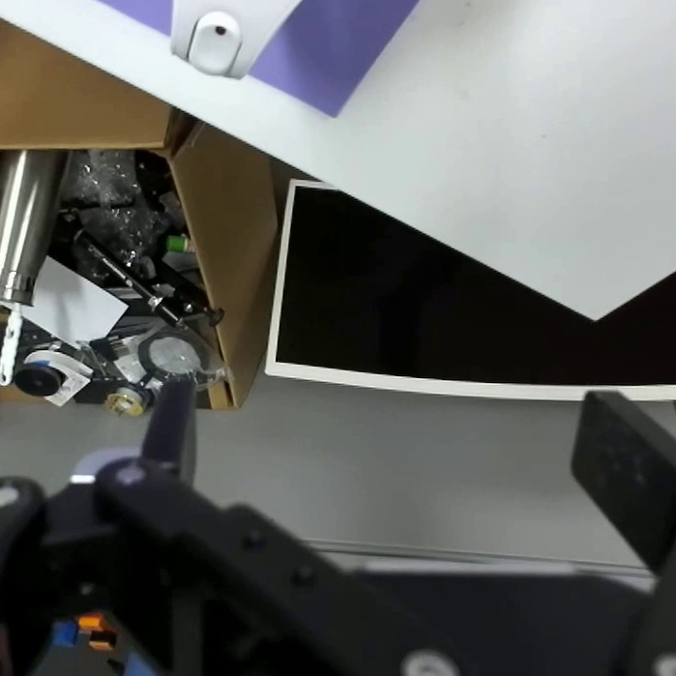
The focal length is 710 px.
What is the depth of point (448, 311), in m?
1.112
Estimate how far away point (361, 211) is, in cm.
124.2
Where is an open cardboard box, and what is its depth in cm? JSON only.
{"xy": [234, 261], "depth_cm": 106.2}
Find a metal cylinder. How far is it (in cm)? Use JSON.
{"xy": [24, 222], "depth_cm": 89.9}
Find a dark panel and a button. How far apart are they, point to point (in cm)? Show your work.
Dark panel: pixel (466, 317), depth ~ 110.4 cm
Button: pixel (216, 43), depth ~ 25.4 cm
Offset across the image ~ 35.2 cm
Depth offset = 110.4 - 25.4 = 85.0 cm
Distance = sqrt(offset across the image**2 + depth offset**2) = sqrt(35.2**2 + 85.0**2) = 92.0 cm
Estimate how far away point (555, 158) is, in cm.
47.2
